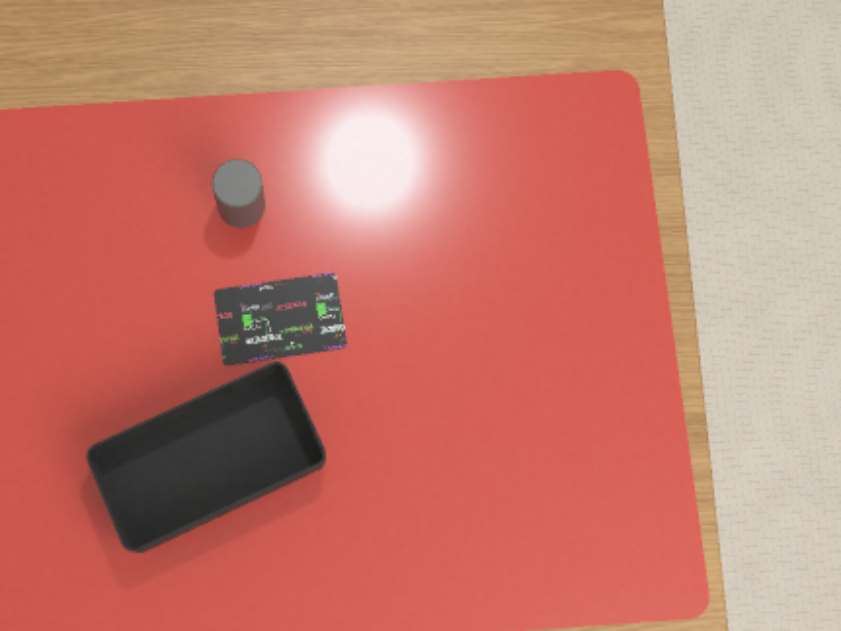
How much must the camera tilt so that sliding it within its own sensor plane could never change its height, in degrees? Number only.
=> 12
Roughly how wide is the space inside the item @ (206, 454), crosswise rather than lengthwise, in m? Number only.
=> 0.070
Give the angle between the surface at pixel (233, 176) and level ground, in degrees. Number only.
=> 0
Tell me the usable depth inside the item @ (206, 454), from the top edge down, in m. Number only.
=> 0.033
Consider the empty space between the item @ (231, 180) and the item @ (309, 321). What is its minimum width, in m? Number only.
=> 0.041
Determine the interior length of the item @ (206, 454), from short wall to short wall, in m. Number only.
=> 0.139
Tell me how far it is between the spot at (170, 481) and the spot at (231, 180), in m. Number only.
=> 0.205
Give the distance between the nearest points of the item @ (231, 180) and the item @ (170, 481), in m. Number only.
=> 0.103
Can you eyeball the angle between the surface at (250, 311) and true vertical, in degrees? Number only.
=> 90
